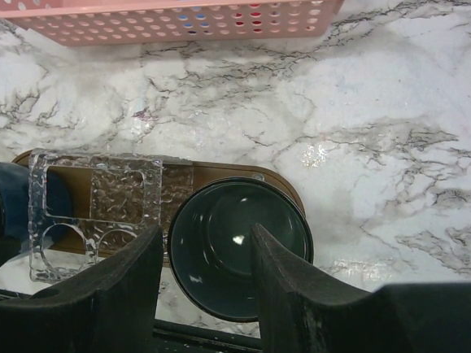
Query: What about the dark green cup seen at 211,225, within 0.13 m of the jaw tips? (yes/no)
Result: yes
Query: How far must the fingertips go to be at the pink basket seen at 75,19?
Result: 0.222 m
